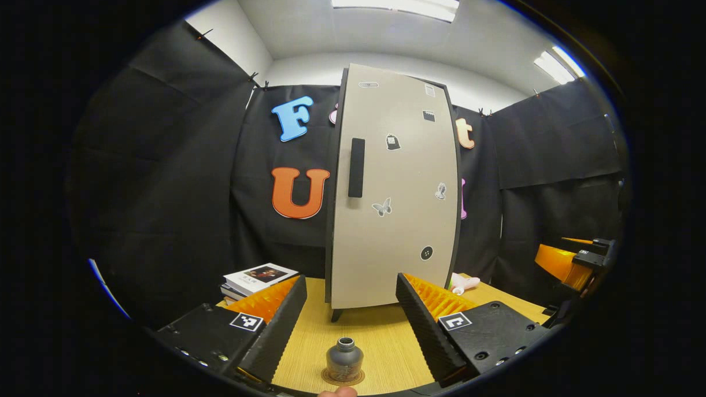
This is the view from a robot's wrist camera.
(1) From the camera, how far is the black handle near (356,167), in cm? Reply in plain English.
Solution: By my estimate, the black handle near (356,167) is 40.3 cm from the camera.
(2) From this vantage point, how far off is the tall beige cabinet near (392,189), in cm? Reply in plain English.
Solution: The distance between the lens and the tall beige cabinet near (392,189) is 43.0 cm.
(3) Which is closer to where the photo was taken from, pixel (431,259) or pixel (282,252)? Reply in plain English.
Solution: From the camera's viewpoint, the closer of pixel (431,259) and pixel (282,252) is pixel (431,259).
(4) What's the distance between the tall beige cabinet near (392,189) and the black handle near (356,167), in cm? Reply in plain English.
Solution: The real-world distance between the tall beige cabinet near (392,189) and the black handle near (356,167) is approximately 10.5 cm.
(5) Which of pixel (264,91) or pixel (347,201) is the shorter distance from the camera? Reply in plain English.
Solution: In this photo, of pixel (264,91) and pixel (347,201), the one closer to the camera is pixel (347,201).
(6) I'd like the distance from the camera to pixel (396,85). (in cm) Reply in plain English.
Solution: The depth of pixel (396,85) is 45.4 cm.
